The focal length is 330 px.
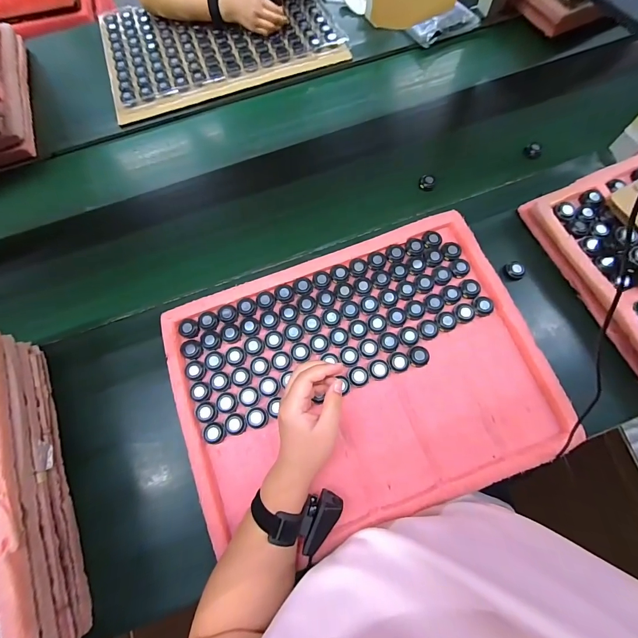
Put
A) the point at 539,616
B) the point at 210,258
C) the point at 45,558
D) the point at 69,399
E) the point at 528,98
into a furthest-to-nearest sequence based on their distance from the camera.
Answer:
the point at 528,98 > the point at 210,258 > the point at 69,399 > the point at 45,558 > the point at 539,616

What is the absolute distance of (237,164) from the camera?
646mm

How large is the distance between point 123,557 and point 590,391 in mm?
728

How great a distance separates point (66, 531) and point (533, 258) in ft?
2.547

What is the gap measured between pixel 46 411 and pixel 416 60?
3.161 ft

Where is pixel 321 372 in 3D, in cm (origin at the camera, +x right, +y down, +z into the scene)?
(0.3, 5.8, 34.7)

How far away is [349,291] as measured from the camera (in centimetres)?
49.8

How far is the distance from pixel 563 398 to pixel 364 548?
1.095 ft

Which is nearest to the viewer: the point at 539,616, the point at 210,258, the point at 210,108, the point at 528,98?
the point at 539,616

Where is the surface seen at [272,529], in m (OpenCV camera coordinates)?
(-0.049, 0.225, 0.347)

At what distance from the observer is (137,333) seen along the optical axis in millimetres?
535

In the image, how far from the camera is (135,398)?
524 millimetres

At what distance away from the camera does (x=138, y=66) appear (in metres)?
0.716

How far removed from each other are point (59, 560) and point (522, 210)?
0.804m

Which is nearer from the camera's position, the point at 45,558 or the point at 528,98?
the point at 45,558

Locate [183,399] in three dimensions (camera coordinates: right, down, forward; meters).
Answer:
(-0.190, 0.113, 0.458)

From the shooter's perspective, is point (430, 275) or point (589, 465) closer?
point (430, 275)

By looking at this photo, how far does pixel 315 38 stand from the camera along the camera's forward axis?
71.8 centimetres

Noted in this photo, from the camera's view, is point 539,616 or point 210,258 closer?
point 539,616

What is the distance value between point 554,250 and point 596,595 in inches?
18.35

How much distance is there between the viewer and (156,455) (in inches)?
20.57

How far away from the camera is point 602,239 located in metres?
0.480

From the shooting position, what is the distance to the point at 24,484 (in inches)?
14.59
